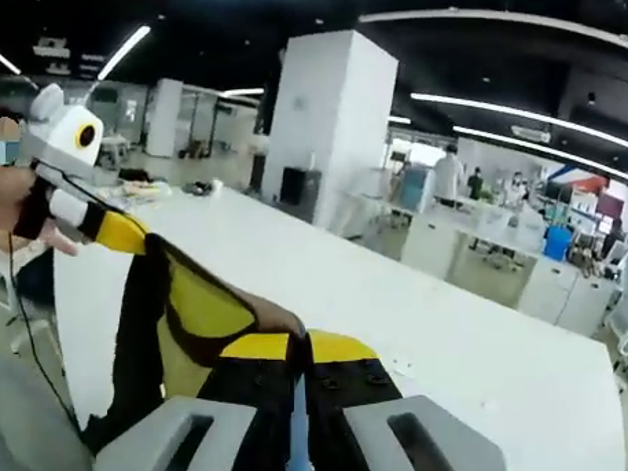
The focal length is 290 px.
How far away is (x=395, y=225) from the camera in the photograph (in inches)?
186.12

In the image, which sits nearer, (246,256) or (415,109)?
(246,256)

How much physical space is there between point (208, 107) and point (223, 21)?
3.59 metres

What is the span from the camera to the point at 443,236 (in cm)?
228.2

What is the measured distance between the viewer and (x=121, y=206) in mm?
1154

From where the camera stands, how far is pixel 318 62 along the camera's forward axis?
2.83 meters

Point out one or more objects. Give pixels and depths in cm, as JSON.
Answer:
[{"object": "garment", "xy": [190, 309], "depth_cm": 15.9}, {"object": "white pillar", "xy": [326, 125], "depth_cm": 288.9}, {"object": "long white table", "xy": [443, 337], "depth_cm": 70.6}]

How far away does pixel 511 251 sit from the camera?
4099 millimetres

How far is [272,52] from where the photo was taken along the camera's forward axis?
12.946 feet

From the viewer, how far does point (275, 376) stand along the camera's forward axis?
0.08 meters

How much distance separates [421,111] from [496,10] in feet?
13.40

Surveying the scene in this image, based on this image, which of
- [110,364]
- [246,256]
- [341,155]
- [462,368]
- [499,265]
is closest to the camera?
[110,364]

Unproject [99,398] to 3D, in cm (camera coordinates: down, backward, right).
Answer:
(27.9, -31.8, -33.4)

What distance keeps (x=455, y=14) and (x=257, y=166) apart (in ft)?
10.05

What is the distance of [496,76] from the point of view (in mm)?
2918

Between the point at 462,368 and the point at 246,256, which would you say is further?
the point at 246,256

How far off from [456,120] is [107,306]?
7001mm

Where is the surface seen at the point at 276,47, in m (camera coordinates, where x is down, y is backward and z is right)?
(-2.856, -3.747, -0.546)
